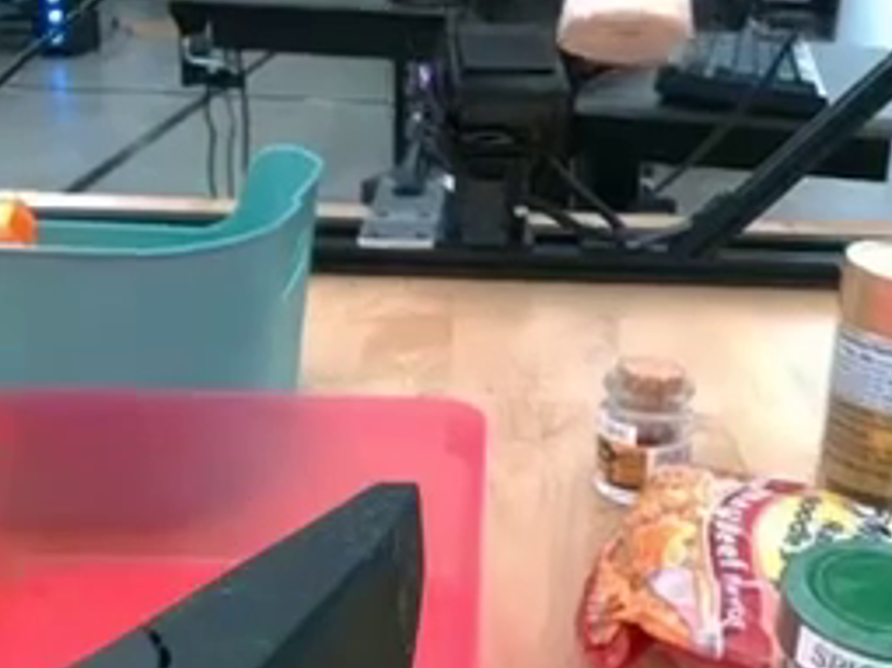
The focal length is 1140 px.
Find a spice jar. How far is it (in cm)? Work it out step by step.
Location: (648, 386)
Endpoints: (599, 431), (690, 431)
Size in pixels = 690 − 599 = 91 px
Real size ≈ 3.9 cm
Depth = focal length × real size ÷ size in pixels = 1140 × 3.9 ÷ 91 = 48.9 cm
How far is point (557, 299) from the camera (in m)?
0.718
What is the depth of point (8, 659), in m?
0.364
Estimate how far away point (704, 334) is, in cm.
67.1
